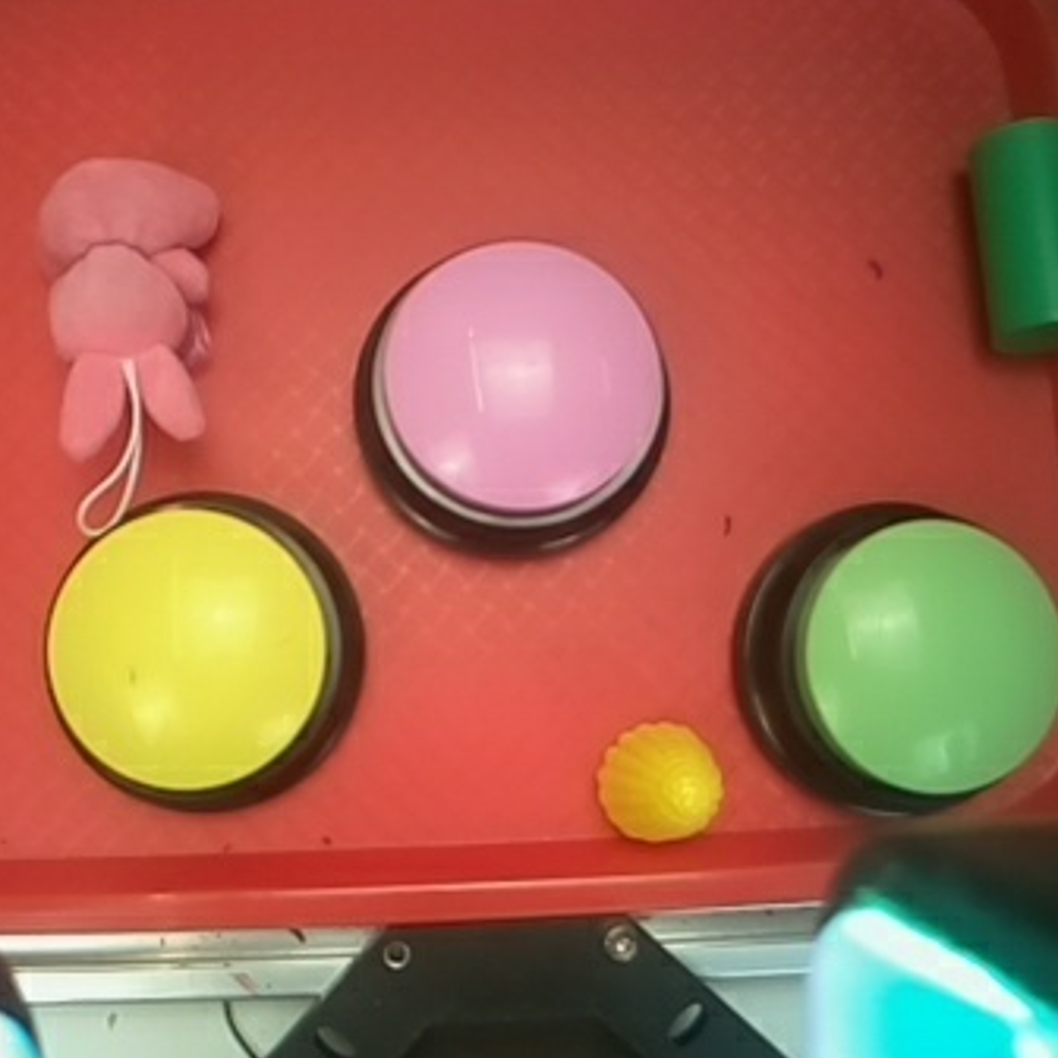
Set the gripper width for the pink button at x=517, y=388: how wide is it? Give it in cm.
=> around 7.6 cm
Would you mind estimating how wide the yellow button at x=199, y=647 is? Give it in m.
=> around 0.071 m
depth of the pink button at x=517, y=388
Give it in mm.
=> around 264 mm
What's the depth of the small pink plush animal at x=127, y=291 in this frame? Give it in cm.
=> around 25.9 cm
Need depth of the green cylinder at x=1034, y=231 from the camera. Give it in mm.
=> around 277 mm
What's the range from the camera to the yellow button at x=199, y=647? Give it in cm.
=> around 25.3 cm
